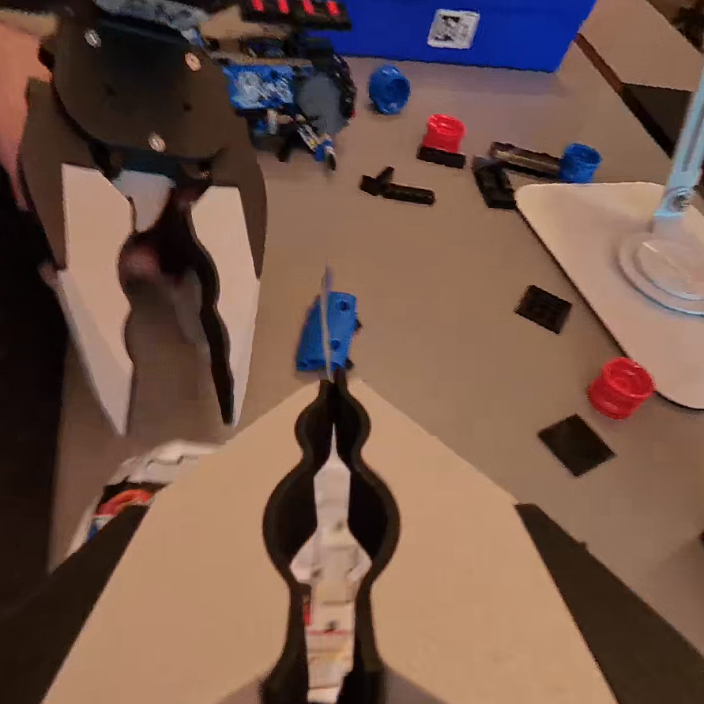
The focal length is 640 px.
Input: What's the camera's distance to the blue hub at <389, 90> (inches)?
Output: Around 22.1 in.
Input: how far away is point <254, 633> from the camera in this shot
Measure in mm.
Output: Around 70 mm.
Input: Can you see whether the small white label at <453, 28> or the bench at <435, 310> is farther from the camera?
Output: The small white label.
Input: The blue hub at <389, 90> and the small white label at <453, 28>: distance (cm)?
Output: Around 12.2 cm.
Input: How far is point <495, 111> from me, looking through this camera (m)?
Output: Around 0.613 m.
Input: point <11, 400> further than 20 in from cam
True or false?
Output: False.
